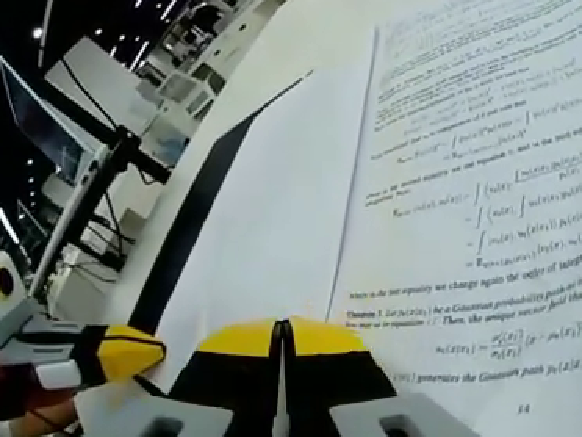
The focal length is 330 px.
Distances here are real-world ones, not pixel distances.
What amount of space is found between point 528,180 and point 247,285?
14.6 centimetres

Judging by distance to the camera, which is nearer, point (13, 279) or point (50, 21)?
point (13, 279)

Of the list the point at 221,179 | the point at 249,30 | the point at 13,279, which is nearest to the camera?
the point at 13,279

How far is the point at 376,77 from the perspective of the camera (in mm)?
197

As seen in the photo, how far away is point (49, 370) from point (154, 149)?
420.3cm

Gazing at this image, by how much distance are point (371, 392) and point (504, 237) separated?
5.8cm

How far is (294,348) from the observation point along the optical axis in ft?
0.312

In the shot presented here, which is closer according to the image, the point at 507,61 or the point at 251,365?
the point at 251,365

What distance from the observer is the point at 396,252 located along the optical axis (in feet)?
0.378

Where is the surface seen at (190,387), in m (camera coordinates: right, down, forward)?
(-0.023, 0.041, 0.069)

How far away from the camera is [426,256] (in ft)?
0.343

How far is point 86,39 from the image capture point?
3801 millimetres

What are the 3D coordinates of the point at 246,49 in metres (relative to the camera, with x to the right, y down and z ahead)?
(-0.357, -1.370, 2.431)

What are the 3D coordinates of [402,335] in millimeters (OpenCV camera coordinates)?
(35, 37, 95)

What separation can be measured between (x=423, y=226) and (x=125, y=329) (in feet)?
0.743

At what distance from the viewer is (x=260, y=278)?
0.583 ft

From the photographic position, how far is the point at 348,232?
0.467 feet

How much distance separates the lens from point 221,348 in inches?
3.46

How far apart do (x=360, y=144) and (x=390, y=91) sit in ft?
0.128

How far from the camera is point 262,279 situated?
0.175 m

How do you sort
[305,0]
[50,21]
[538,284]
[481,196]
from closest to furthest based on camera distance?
[538,284]
[481,196]
[305,0]
[50,21]

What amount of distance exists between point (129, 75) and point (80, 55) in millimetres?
892

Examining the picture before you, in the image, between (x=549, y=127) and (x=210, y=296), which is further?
(x=210, y=296)
